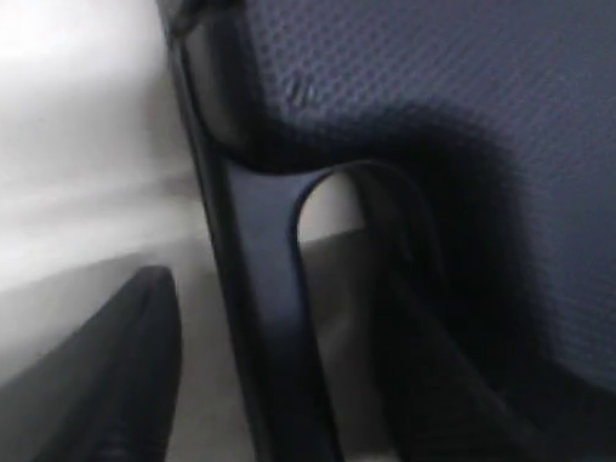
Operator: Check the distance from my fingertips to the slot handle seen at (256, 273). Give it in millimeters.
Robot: 21 mm
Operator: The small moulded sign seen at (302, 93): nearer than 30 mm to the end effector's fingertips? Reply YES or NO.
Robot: NO
